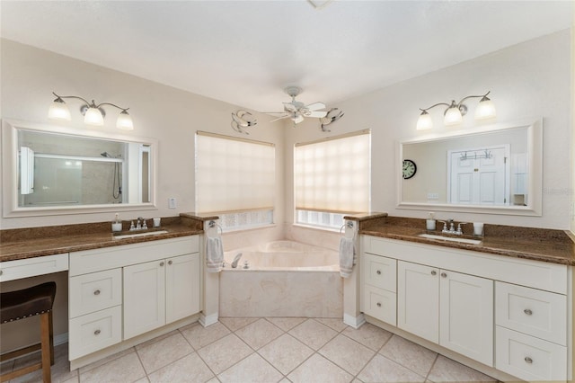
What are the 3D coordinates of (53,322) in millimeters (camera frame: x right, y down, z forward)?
(-2026, 1132, 1996)

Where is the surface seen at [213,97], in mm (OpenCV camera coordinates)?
(-945, -1197, 2939)

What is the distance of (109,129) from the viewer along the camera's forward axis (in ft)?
7.44

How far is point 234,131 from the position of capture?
3.22m

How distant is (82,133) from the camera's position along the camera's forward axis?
2.13m

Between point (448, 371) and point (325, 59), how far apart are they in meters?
2.70

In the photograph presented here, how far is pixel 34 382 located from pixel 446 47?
13.3 ft

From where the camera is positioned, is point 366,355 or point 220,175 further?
point 220,175

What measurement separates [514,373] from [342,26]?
2671 mm

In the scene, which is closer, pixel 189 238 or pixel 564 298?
pixel 564 298

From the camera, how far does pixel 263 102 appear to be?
3074 millimetres

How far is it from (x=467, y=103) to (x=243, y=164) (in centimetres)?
265

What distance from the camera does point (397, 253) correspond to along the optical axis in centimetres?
207

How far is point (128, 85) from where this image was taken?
2.35m

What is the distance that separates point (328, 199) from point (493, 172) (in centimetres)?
178

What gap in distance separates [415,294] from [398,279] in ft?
0.55

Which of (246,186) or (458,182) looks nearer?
(458,182)

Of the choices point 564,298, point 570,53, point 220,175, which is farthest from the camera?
point 220,175

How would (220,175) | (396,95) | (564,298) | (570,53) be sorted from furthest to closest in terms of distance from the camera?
1. (220,175)
2. (396,95)
3. (570,53)
4. (564,298)

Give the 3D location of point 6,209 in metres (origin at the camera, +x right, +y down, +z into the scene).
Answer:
(-2.22, 0.14, 1.82)

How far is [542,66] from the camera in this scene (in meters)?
1.82

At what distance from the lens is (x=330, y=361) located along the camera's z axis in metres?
1.82

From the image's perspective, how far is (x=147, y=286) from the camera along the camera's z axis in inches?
79.2
